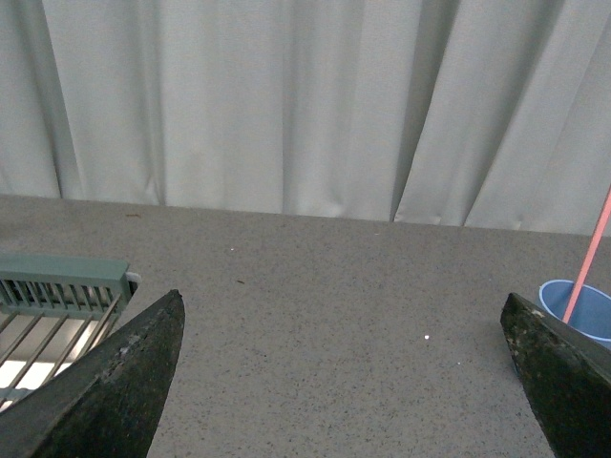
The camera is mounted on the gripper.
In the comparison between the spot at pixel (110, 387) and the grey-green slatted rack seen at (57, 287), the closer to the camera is the spot at pixel (110, 387).
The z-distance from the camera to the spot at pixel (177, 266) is 53.9 cm.
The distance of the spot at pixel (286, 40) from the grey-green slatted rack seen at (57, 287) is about 45.6 cm.
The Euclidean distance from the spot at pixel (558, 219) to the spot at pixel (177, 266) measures 64.6 cm.
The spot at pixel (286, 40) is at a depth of 51.9 cm.
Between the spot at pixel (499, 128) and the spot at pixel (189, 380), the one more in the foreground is the spot at pixel (189, 380).
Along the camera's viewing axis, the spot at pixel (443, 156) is 59.1 cm out.
